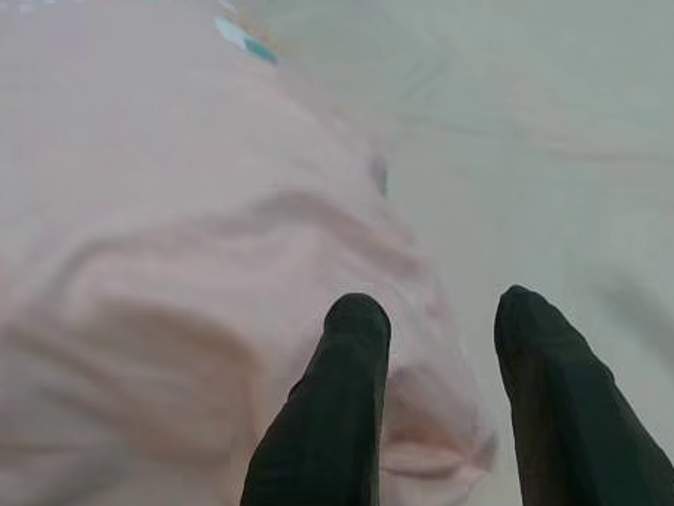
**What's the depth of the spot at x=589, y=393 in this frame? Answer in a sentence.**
Seen from the camera, the spot at x=589, y=393 lies at a depth of 2.8 inches.

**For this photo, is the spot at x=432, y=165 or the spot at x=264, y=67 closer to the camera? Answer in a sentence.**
Between the spot at x=264, y=67 and the spot at x=432, y=165, the nearer to the camera turns out to be the spot at x=264, y=67.

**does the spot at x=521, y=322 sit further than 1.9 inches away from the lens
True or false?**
True.

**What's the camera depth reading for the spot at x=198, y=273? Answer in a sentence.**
In camera coordinates, the spot at x=198, y=273 has a depth of 8.4 inches.

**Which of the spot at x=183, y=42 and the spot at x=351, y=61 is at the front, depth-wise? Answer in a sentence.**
Between the spot at x=351, y=61 and the spot at x=183, y=42, the nearer to the camera turns out to be the spot at x=183, y=42.

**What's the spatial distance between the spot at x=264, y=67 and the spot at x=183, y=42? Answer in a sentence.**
A straight line from the spot at x=264, y=67 to the spot at x=183, y=42 would be 1.6 inches long.

